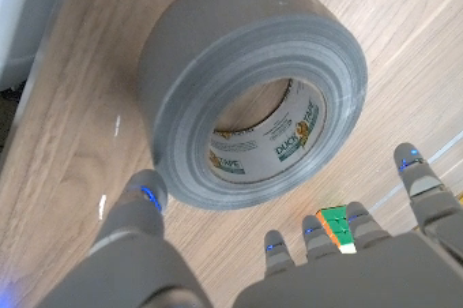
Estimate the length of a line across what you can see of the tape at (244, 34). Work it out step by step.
True size: about 14.0 cm
Opposite edges: (162, 14), (318, 171)
Size in the image = sqrt((318 - 162)^2 + (171 - 14)^2) = 221 px
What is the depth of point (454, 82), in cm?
32.4
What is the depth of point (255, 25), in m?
0.132
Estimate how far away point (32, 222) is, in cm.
22.9
